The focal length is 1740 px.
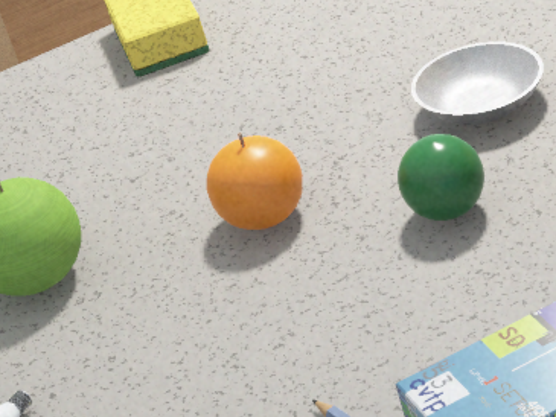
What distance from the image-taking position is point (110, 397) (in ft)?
3.462

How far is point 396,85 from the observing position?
1269 mm

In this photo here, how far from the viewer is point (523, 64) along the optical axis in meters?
1.221

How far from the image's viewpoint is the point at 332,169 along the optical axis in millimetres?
1199

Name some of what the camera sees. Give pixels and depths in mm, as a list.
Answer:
- bowl (477, 82): 1236 mm
- sponge (156, 23): 1368 mm

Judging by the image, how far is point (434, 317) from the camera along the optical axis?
1.040 metres
